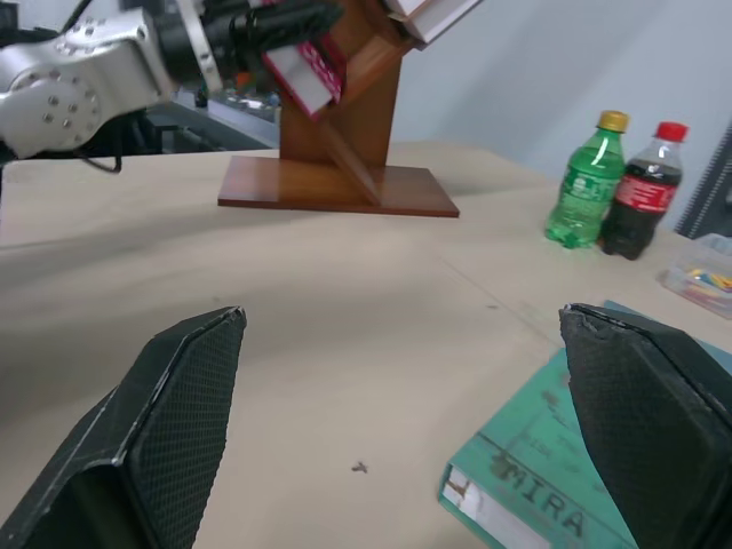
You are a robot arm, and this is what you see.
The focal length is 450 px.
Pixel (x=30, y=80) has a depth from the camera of 11.0 in.
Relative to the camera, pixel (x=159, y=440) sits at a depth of 2.5 in.
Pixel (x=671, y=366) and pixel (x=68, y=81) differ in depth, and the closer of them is pixel (x=671, y=366).
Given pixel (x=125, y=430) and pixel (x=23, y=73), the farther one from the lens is pixel (x=23, y=73).
